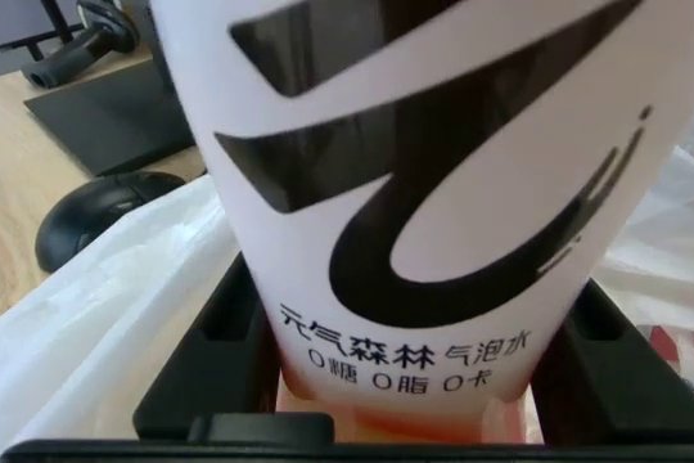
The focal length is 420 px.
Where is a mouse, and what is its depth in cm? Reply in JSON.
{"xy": [113, 194], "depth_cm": 22.9}
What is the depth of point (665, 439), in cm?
6.3
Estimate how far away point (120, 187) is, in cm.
23.5
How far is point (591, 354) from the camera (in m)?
0.074
